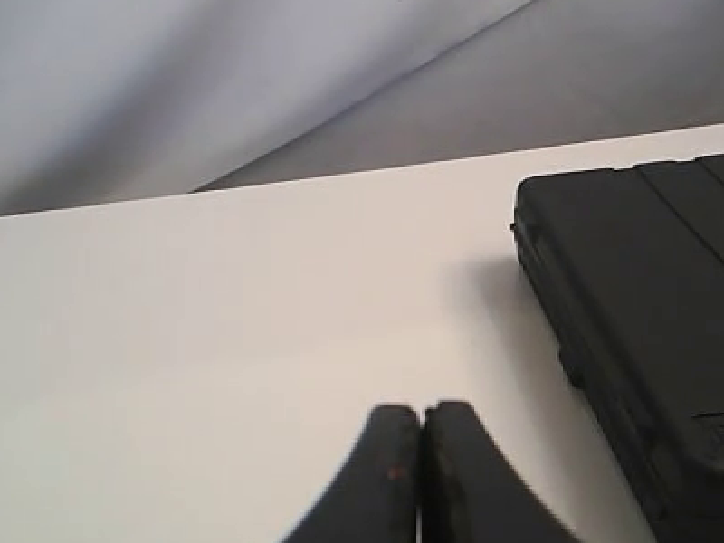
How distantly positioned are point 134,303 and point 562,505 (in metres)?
0.299

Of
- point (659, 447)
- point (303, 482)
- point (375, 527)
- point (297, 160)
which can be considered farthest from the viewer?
point (297, 160)

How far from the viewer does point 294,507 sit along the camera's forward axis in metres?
0.392

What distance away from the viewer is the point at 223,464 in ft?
1.383

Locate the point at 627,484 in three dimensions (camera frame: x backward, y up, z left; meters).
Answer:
(-0.381, -0.092, -0.115)

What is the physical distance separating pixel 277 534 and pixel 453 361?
13.9cm

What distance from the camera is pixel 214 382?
47.7 cm

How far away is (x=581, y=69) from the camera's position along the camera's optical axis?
993 millimetres

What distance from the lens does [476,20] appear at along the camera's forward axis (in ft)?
3.107

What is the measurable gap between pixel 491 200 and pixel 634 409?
29.3 centimetres

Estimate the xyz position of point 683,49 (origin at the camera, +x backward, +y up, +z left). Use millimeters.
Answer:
(-999, 253, -366)

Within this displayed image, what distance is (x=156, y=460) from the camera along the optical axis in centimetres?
42.9

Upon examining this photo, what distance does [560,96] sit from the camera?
3.299 ft

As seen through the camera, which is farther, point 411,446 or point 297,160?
point 297,160

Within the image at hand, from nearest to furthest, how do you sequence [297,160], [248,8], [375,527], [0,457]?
[375,527] < [0,457] < [248,8] < [297,160]

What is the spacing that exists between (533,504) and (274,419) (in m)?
0.366

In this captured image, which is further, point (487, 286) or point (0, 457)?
point (487, 286)

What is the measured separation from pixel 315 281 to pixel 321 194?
128mm

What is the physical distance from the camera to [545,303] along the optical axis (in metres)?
0.488

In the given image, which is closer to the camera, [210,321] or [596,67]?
[210,321]

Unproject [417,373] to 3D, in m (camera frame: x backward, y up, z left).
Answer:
(-0.466, -0.054, -0.029)

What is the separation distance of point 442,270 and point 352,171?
47.6cm

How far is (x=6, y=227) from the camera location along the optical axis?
2.205ft
